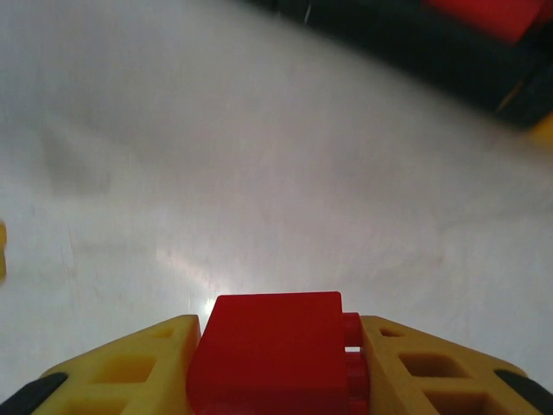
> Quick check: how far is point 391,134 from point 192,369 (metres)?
0.155 metres
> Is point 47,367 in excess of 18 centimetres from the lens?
Yes
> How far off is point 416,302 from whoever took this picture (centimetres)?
18.5 centimetres
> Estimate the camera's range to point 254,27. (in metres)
0.189 metres
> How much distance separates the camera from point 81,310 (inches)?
9.4 inches
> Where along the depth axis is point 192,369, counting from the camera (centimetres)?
6.4 centimetres
